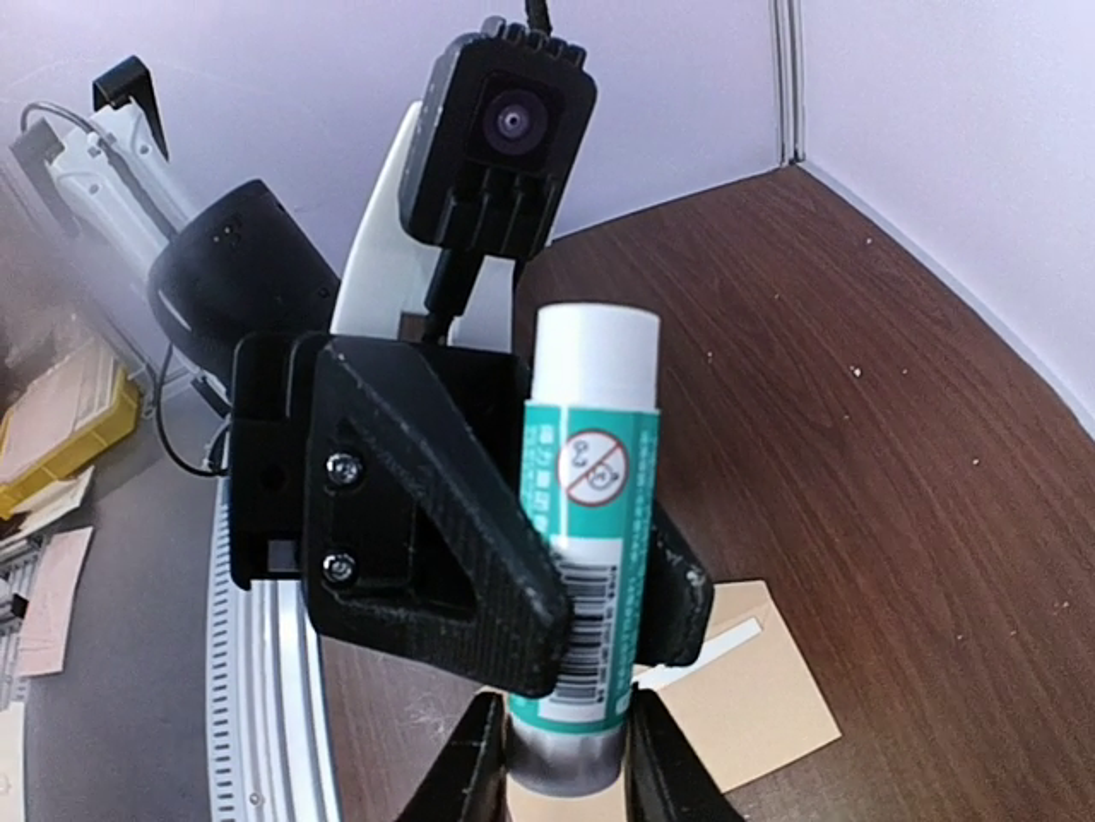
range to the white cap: 7.7cm
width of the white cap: 1.7cm
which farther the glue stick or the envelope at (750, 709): the envelope
